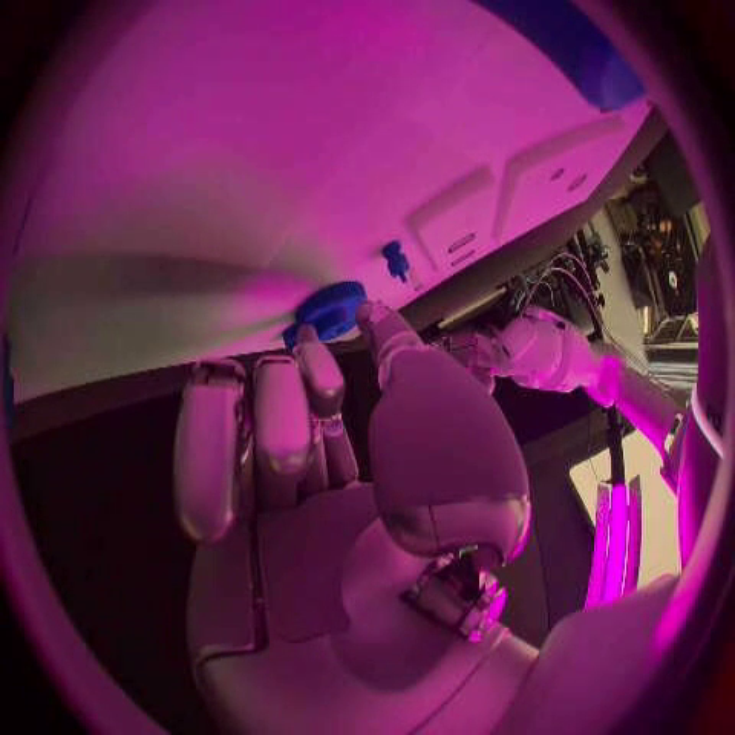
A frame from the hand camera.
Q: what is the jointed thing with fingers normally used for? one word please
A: grasping
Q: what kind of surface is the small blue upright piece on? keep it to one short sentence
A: it's on a smooth, light-coloured panel.
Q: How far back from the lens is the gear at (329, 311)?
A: About 0.143m
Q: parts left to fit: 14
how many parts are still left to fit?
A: 14 parts
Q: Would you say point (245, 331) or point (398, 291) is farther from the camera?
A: Point (398, 291)
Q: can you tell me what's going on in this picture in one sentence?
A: a robot hand is reaching its fingertips to a blue toothed piece on a pale panel, all under pink-purple light.
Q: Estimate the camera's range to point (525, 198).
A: About 0.101m
